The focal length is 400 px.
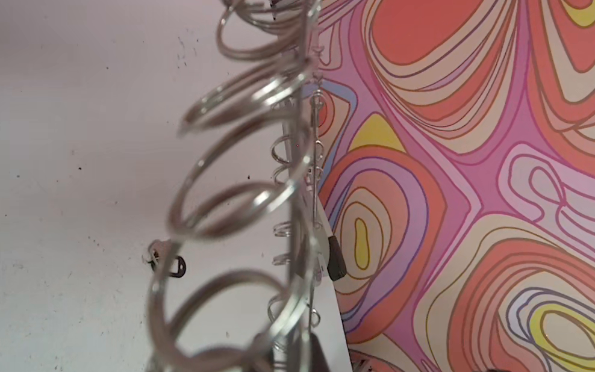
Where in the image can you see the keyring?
(179,267)

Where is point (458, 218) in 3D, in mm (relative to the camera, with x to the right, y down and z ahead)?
(288, 49, 751)

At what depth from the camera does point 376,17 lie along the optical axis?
0.79 m

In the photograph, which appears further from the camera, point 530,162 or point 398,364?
point 398,364

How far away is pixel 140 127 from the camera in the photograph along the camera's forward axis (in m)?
0.45

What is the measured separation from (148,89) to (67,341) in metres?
0.26

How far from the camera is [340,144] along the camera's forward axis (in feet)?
2.79

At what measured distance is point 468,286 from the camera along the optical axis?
75.4 centimetres

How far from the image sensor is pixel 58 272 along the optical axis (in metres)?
0.35

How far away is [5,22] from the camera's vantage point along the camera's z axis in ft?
1.11

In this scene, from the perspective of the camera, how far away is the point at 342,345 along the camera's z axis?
30.44 inches

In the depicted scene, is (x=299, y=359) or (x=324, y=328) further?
(x=324, y=328)

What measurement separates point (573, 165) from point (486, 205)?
0.468ft

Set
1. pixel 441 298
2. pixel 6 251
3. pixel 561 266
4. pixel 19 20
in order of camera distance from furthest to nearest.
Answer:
pixel 441 298 → pixel 561 266 → pixel 19 20 → pixel 6 251

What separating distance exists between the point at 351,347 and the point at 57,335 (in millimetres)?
644

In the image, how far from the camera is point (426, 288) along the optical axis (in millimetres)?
791

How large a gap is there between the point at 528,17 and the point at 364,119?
12.94 inches

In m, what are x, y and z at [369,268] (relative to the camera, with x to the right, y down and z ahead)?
(0.142, 0.147, 0.841)
